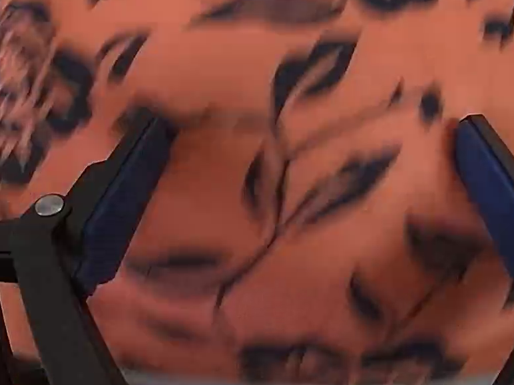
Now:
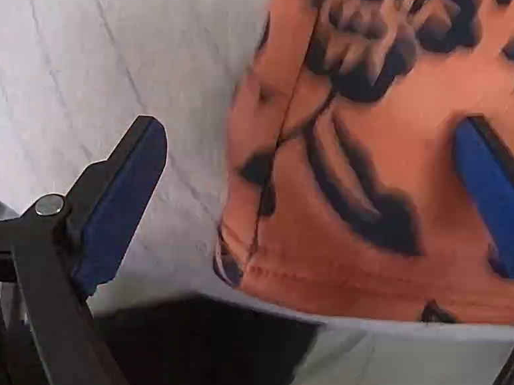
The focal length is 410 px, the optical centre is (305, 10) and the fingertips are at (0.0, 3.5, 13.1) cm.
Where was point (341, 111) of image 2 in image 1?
[5, 193]
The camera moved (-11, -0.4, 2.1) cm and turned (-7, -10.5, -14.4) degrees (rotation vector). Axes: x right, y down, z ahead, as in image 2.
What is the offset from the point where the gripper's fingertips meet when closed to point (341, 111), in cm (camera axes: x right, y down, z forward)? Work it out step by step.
In image 1: (5, 193)
Lens distortion: too large to triangulate
Depth by eye ≈ 12.0 cm
Right of the camera = (x - centre x) × depth / focal length = (341 - 305) × 12.0 / 410 = 1.1 cm
Down from the camera = (y - centre y) × depth / focal length = (111 - 10) × 12.0 / 410 = 3.0 cm
From the fingertips = (right, down, depth) - fingertips = (1.1, 3.0, 12.0) - (0.0, 3.5, 13.1) = (1.1, -0.5, -1.1) cm
Between the fingers? yes
